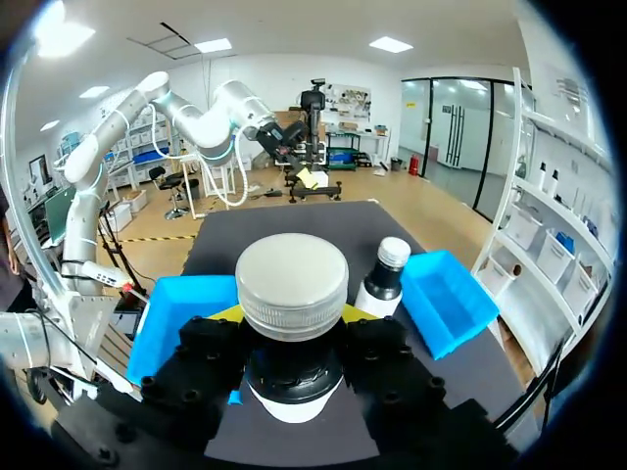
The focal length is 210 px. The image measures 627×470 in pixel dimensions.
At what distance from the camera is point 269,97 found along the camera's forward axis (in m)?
3.539

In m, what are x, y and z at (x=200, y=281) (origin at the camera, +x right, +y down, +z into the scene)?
(-0.192, 0.099, 0.349)

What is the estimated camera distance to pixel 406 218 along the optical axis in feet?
7.599

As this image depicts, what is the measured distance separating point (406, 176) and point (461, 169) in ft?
4.022

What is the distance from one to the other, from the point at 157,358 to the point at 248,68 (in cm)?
456.1

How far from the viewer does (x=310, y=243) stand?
3.51 inches

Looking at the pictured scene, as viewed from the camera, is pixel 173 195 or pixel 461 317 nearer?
pixel 461 317

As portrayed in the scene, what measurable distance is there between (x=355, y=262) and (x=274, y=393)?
0.457 metres

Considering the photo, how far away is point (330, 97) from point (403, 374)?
15.475 feet

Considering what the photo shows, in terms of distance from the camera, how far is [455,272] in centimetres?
39.3

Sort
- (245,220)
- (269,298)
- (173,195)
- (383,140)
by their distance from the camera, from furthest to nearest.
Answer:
(383,140) > (173,195) > (245,220) > (269,298)

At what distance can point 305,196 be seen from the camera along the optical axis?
105.47 inches

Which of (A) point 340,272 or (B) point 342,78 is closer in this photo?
(A) point 340,272

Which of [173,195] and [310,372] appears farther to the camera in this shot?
[173,195]

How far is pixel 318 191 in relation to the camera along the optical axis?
8.599 ft

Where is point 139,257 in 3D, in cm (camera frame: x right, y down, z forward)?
(-159.9, 27.6, 156.6)

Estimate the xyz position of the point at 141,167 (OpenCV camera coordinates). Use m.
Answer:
(-3.422, -1.304, 3.296)

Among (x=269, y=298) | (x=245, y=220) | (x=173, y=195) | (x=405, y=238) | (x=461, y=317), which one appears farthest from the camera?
(x=173, y=195)

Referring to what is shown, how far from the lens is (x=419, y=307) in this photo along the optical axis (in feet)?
1.087

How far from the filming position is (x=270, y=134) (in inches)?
17.34

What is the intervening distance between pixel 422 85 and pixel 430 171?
6.663 ft

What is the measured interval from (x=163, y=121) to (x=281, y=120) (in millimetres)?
2445

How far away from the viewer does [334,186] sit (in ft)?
9.307
